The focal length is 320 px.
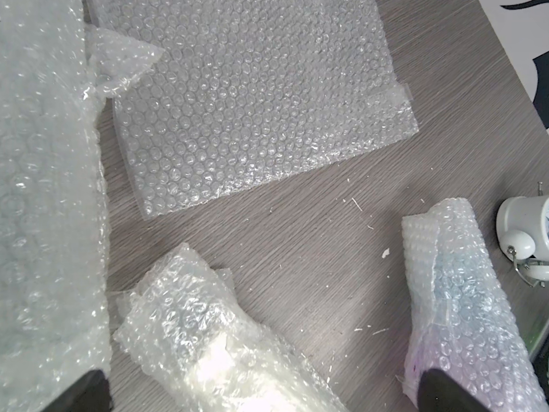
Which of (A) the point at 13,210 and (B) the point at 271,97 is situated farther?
(B) the point at 271,97

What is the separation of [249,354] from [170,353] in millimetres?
49

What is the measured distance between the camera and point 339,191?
0.327 m

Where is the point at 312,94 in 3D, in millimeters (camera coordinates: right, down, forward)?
(38, -106, 329)

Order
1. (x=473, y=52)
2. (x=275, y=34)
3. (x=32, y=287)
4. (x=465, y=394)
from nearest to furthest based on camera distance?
(x=465, y=394)
(x=32, y=287)
(x=275, y=34)
(x=473, y=52)

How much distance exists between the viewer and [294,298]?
288 millimetres

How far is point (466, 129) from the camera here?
43.3cm

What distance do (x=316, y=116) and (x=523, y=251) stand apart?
0.284 meters

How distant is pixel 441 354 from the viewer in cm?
26.9

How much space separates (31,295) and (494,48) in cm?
61.9

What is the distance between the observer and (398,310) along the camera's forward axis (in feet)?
1.102

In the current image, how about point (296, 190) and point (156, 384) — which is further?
point (296, 190)

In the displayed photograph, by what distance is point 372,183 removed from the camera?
0.348m

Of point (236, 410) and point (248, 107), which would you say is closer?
point (236, 410)

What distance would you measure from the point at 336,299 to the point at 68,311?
0.736ft

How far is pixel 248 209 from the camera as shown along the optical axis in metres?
0.282

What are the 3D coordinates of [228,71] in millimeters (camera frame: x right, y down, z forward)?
(-42, -115, 292)

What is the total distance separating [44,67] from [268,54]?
20.1 centimetres

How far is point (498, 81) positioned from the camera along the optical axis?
48.6 centimetres

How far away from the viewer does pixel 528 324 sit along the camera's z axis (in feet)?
1.373

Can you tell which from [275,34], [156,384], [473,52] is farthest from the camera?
[473,52]

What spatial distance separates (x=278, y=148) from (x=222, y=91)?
69mm

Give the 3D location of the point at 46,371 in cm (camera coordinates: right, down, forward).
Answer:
(-10.1, 6.9, 13.8)
